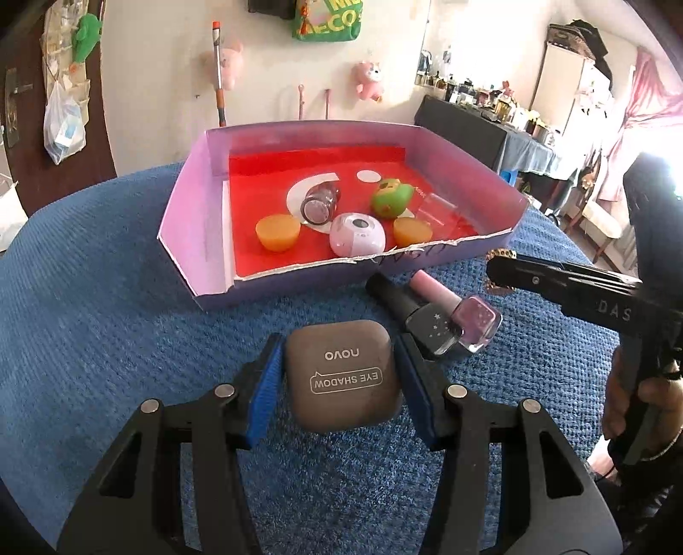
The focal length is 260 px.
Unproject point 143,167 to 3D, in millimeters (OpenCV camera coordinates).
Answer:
(-1065, -570, 1059)

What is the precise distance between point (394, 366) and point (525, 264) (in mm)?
111

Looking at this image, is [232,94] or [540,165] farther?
[540,165]

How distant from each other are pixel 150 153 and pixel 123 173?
20.9cm

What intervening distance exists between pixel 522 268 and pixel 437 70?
1.75 metres

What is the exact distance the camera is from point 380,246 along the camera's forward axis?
0.21 m

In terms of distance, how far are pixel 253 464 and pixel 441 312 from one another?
15.0 cm

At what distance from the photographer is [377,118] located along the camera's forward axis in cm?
136.0

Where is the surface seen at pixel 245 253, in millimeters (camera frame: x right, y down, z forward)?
(-78, -16, 210)

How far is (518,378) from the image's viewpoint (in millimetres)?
153

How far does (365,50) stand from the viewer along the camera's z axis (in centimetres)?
103.2

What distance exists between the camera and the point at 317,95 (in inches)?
45.56

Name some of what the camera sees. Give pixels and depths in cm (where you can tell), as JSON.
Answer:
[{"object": "brown eye shadow case", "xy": [343, 376], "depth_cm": 9.8}, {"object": "small glass jar", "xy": [320, 204]}, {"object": "green bag", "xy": [327, 18]}, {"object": "green toy", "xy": [391, 197], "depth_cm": 25.0}, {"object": "blue textured cloth", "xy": [106, 320]}, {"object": "pink plush toy", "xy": [369, 80], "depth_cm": 109.9}]

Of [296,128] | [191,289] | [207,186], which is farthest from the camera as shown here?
[296,128]

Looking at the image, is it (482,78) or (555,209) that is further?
(555,209)

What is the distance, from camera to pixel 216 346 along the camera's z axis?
15.1cm

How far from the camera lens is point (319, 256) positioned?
0.22 m

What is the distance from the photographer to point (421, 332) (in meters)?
0.15
